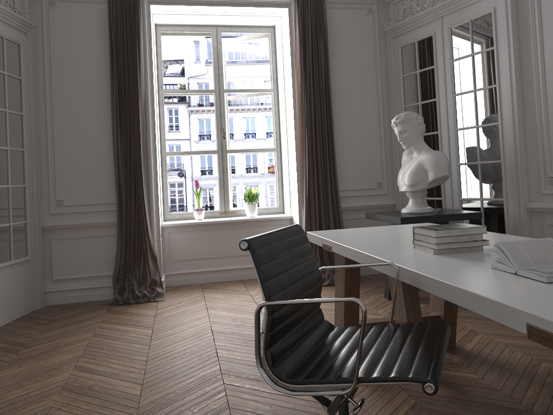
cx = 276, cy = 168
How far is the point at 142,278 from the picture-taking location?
15.4ft

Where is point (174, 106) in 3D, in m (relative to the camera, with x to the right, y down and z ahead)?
(-1.81, -1.10, 8.46)

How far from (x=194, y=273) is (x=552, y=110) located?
12.5 ft

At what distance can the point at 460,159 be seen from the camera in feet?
15.0

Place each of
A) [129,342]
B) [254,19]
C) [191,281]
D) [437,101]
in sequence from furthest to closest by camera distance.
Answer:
1. [254,19]
2. [191,281]
3. [437,101]
4. [129,342]

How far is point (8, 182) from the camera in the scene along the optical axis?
4.19 meters

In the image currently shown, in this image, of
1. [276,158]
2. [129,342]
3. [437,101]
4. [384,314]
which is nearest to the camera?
[129,342]

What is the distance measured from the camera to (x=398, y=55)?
17.3ft

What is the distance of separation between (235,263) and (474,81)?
3.14 metres

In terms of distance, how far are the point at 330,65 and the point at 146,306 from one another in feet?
10.4

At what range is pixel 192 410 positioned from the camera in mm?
2338

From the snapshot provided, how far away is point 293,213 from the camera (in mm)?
5464

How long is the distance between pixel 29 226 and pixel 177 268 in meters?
1.57

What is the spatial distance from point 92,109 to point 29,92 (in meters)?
0.58

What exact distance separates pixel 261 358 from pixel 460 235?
1082 millimetres

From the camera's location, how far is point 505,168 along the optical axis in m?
4.13

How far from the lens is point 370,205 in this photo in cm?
534

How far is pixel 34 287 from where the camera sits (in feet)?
14.7

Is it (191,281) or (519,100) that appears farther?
(191,281)

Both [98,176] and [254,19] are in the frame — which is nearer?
[98,176]

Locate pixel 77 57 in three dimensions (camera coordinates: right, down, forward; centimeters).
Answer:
(-201, -113, 483)

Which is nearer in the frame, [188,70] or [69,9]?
[69,9]

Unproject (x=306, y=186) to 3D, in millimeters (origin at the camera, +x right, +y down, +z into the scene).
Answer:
(319, 191, 5084)
